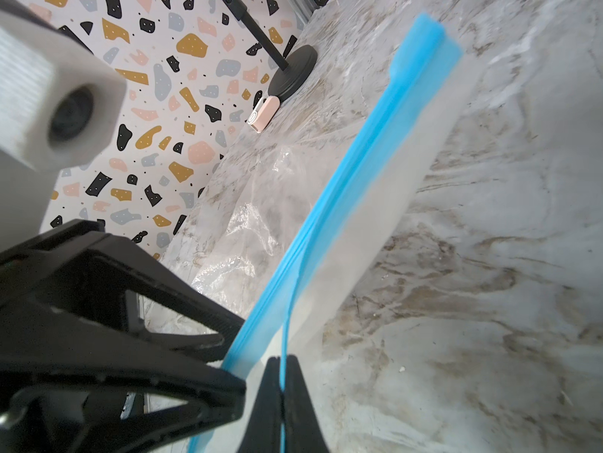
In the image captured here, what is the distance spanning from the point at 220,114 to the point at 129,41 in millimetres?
209

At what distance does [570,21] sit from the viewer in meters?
0.197

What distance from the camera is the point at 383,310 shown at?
0.191 metres

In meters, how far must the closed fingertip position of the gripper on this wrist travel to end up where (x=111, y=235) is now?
0.099

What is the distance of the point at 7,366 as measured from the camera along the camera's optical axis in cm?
6.0

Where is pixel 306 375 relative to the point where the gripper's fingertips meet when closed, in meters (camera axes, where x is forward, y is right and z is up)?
(0.112, 0.012, -0.063)

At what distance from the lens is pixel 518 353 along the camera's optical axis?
13.9 centimetres

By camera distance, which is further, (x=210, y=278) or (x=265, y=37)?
(x=265, y=37)

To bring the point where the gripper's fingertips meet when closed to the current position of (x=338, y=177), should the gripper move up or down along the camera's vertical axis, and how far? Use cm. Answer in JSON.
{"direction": "up", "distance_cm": 6.2}

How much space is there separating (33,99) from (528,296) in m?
0.218

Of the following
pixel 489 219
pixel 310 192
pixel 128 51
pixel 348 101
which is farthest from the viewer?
pixel 128 51

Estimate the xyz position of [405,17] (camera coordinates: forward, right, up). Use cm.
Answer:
(33.5, 13.2, 25.2)

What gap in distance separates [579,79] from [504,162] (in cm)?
6.3

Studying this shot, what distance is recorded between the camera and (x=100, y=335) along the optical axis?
3.05 inches

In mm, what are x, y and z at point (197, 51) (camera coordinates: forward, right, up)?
(531, -227, 356)

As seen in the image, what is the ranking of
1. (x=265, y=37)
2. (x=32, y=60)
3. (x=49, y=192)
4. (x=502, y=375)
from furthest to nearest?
(x=265, y=37), (x=502, y=375), (x=49, y=192), (x=32, y=60)

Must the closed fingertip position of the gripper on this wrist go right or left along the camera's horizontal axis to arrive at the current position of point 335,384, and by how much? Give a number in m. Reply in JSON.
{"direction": "right", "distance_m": 0.033}

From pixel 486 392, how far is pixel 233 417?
13.0cm

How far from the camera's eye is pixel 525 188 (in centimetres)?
16.9

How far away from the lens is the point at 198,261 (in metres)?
0.424

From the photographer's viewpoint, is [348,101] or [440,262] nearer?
[440,262]

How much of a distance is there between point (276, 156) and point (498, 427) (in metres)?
0.357

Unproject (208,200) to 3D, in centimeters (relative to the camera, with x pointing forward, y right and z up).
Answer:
(51.2, -19.3, 5.0)

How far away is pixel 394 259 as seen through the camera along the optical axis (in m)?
0.203

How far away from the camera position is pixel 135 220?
22.32 inches

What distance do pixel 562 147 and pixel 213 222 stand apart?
427mm

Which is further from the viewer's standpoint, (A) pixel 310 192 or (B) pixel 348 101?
(B) pixel 348 101
